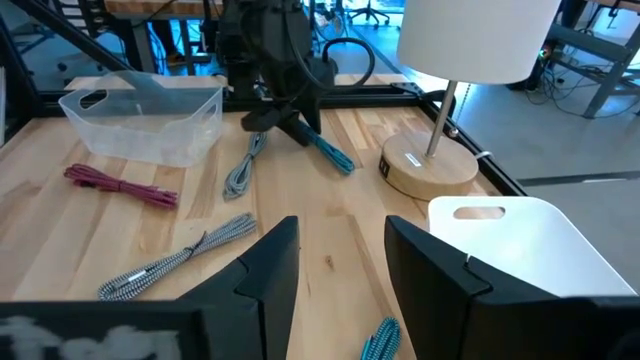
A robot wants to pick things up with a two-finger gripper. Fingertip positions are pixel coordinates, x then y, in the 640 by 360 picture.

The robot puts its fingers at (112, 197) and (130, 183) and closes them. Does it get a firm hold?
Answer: Yes

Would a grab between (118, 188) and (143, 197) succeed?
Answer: No

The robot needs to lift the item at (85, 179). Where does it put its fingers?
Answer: [[116, 205], [143, 181]]

